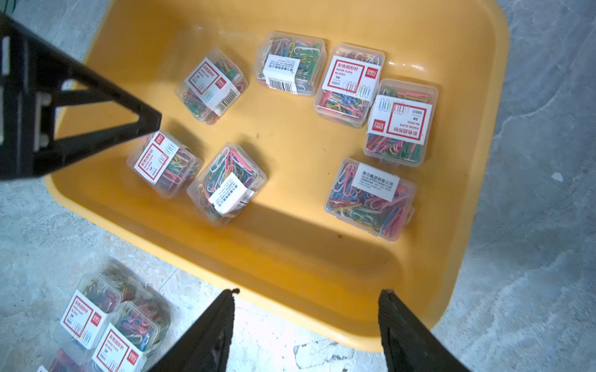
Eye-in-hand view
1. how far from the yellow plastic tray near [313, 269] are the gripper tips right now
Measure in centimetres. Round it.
11
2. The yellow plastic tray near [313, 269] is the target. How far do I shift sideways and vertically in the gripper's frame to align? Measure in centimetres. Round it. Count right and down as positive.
[1, 7]
